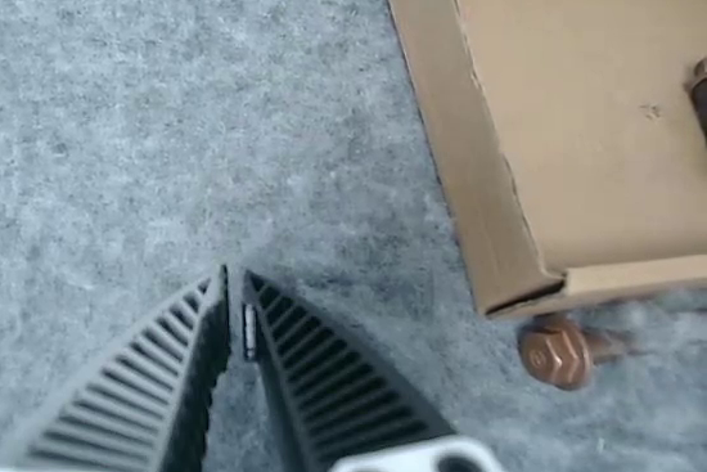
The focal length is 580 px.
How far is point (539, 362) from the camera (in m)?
0.16
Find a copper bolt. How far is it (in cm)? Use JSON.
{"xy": [559, 354], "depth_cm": 16.0}
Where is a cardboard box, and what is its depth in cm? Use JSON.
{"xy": [550, 21], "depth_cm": 22.5}
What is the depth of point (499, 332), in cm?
17.1
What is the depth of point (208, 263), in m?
0.17
